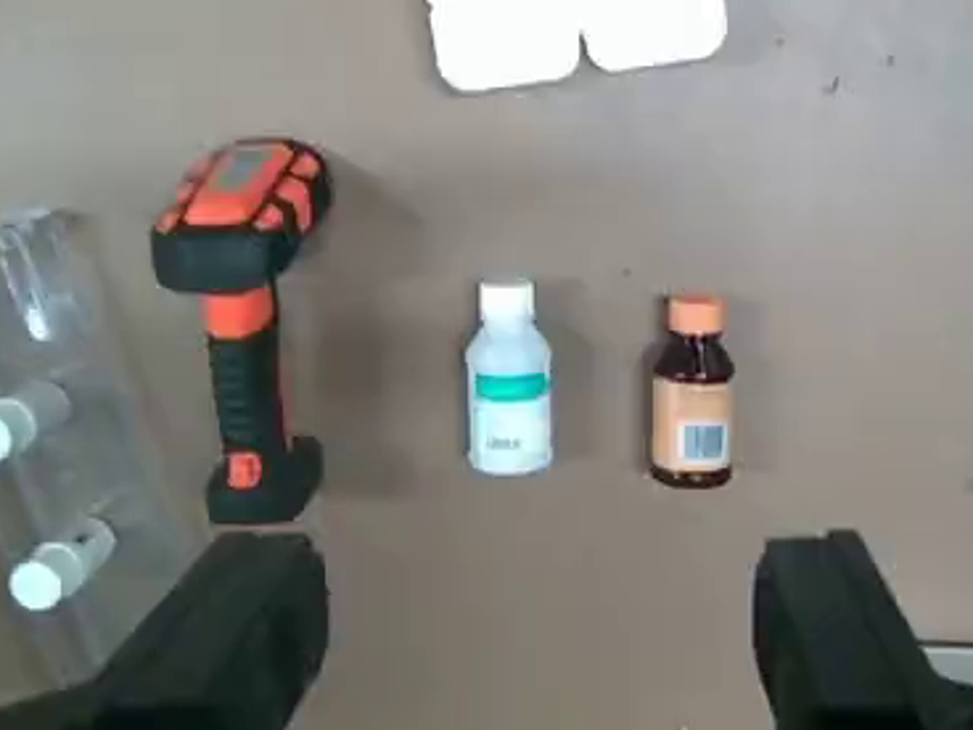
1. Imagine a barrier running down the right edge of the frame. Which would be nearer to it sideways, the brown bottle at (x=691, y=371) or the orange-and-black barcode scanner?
the brown bottle
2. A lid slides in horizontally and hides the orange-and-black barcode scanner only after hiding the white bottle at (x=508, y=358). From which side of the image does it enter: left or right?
right
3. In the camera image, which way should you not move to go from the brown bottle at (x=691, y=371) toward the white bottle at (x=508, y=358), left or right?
right
